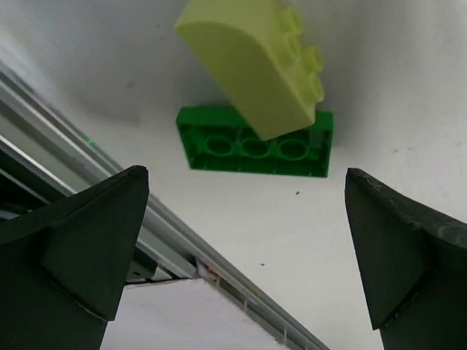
Question: Pushing a blind up over this picture from the bottom, which disappears first: the pale yellow-green lego seen at (234,24) or the green lego seen at (218,139)?
Answer: the green lego

Question: Calling sorted(objects, key=lambda o: o.y) on pixel coordinates with y pointing down, which is last, the green lego seen at (218,139) or the pale yellow-green lego seen at (234,24)?
Answer: the green lego

Question: Suppose you skip the pale yellow-green lego seen at (234,24) except when it is nearer the camera than the green lego seen at (218,139). Do you skip the pale yellow-green lego seen at (234,24)?
Answer: no

